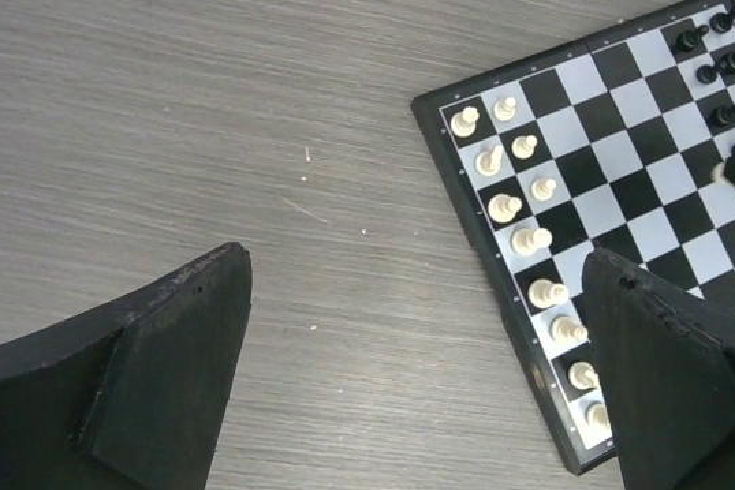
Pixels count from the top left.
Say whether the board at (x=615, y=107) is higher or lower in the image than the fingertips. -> Higher
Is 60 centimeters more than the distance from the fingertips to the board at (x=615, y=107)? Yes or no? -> Yes
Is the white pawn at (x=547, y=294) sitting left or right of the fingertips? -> right
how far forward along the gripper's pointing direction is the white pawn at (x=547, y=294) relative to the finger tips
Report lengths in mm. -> 121
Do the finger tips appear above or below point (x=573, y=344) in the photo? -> Above
